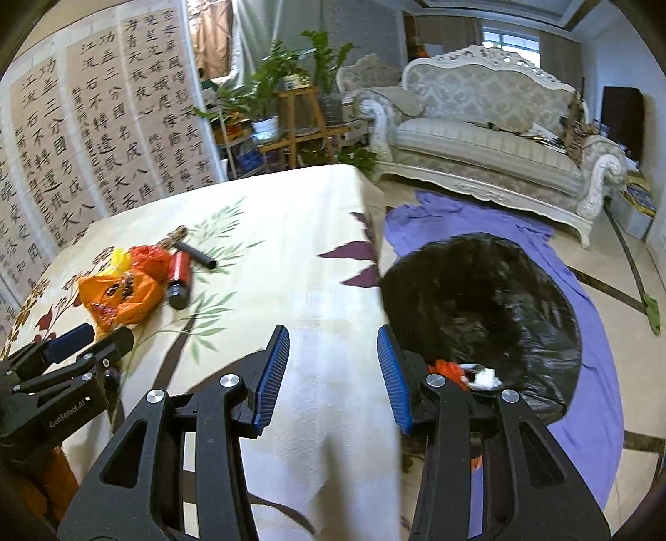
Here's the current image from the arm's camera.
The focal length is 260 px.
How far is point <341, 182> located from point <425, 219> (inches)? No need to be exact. It comes to 45 inches.
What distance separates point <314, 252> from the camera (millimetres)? I'd estimate 242 millimetres.
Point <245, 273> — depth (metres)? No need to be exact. About 0.23 metres.
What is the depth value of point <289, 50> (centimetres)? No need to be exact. Point <289, 50> sits about 102 centimetres away.
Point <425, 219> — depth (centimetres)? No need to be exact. The camera is 138 centimetres from point <425, 219>.
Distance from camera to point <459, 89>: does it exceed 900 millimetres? Yes.
